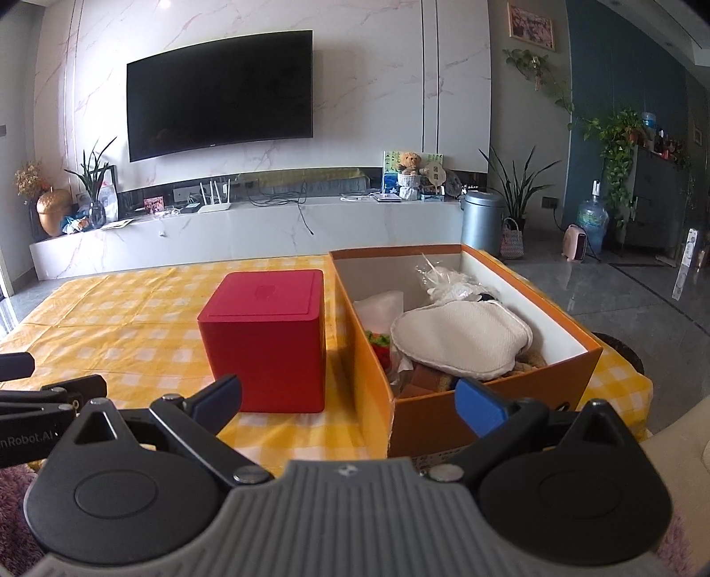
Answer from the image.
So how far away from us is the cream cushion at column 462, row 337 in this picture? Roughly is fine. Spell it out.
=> thirteen inches
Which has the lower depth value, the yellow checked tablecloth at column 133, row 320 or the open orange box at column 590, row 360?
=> the open orange box
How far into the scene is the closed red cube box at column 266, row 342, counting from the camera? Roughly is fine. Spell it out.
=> twelve inches
